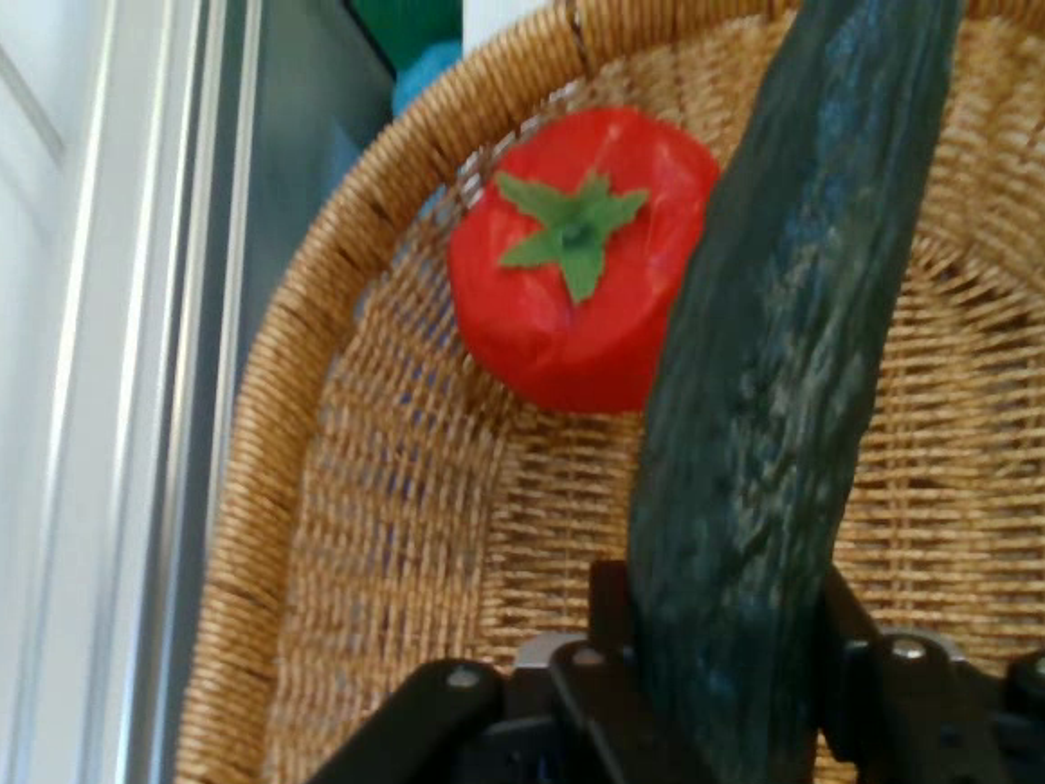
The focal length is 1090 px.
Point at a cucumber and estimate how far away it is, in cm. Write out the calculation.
Position in the image: (757, 415)
Endpoints: (662, 358), (873, 400)
Size in pixels = sqrt((873 - 662)**2 + (400 - 358)**2) = 215 px
Real size ~ 2.9 cm
Depth = focal length * real size / size in pixels = 1090 * 2.9 / 215 = 14.7 cm
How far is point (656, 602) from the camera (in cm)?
15.4
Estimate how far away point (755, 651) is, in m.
0.150
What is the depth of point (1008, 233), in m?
0.288
